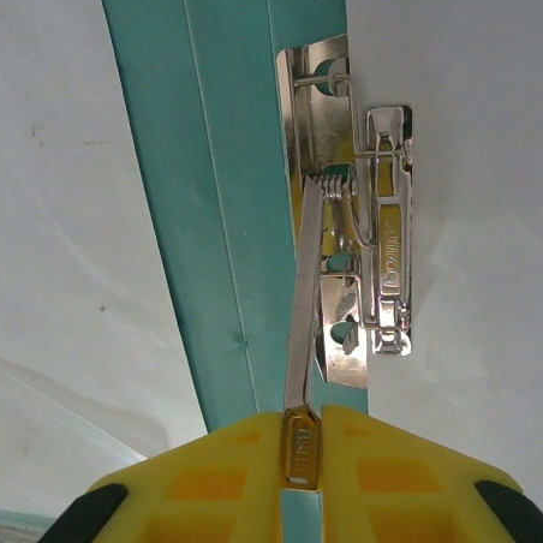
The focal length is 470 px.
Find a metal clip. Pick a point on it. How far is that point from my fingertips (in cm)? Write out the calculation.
Where the fingertips would meet: pixel (301, 432), depth ≈ 9.3 cm
Metal clip: pixel (362, 173), depth ≈ 11.3 cm
Forward = object depth - fingertip depth = 11.3 - 9.3 = 2.0 cm
Right of the fingertips ≈ 1.5 cm
Down from the fingertips ≈ -5.5 cm
Straight-line distance = √(forward² + right² + down²) = √(2.0² + 1.5² + (-5.5)²) = 6.0 cm
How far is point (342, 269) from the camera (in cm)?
12.5
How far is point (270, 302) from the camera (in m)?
0.141
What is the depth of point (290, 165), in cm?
11.6
